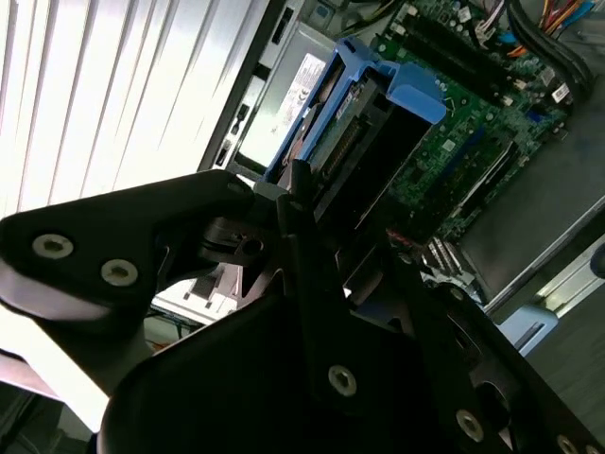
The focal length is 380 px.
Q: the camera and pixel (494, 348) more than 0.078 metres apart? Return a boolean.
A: true
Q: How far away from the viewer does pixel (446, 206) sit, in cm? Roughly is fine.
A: 45 centimetres
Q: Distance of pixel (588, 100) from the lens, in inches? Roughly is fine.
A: 17 inches
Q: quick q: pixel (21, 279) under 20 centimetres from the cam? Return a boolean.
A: true
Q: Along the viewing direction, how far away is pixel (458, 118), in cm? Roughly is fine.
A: 45 centimetres
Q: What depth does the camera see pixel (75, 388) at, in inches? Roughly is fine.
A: 3 inches
